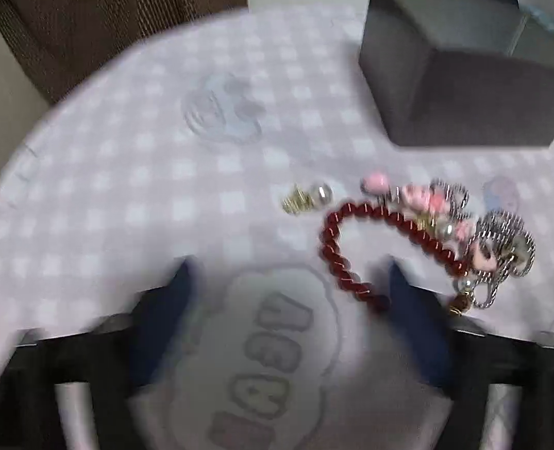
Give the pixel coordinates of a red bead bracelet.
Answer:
[343,255]

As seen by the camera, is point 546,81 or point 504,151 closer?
point 546,81

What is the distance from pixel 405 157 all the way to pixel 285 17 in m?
0.174

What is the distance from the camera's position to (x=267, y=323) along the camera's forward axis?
122mm

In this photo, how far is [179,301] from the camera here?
4.02 inches

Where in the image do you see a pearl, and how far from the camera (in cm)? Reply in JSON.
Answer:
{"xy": [307, 199], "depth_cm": 14.8}

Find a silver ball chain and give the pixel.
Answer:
(503, 243)

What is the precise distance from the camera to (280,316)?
0.406 feet

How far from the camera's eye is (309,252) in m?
0.137

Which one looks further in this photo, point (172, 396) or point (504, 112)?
point (504, 112)

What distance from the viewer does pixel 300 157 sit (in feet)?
0.528

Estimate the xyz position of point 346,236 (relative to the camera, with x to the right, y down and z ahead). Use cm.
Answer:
(3.1, 0.5, 14.0)

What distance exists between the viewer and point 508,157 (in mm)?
162

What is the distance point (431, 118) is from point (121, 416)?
17.1 cm

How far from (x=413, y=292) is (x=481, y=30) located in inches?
5.53

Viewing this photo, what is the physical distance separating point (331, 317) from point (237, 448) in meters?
0.066

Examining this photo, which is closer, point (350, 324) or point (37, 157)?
point (350, 324)

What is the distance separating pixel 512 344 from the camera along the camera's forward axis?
65 mm

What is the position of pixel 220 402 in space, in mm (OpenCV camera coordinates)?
(-22, 69, 107)

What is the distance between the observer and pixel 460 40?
108 mm
